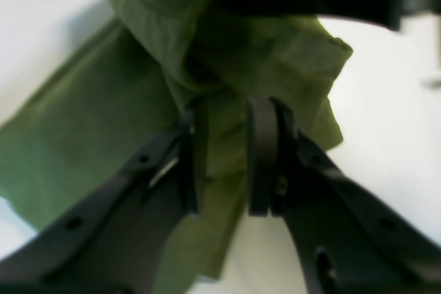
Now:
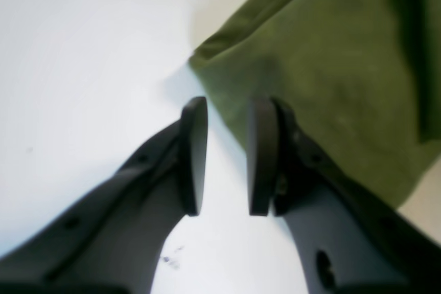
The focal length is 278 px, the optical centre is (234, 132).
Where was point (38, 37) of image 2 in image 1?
out of view
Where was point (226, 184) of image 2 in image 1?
out of view
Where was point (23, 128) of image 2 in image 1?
out of view
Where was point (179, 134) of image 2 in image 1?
on the gripper
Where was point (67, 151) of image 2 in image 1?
out of view
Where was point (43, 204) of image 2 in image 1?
out of view
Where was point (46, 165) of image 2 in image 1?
out of view
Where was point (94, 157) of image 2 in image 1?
out of view
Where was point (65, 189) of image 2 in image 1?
out of view
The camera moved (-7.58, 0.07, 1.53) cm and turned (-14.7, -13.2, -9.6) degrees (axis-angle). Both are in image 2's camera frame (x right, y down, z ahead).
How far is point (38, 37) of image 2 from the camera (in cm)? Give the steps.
In image 1: out of view, so can't triangulate
Estimated depth ≈ 18.9 cm
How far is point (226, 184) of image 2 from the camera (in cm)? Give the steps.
In image 1: out of view, so can't triangulate
Estimated depth ≈ 19.4 cm
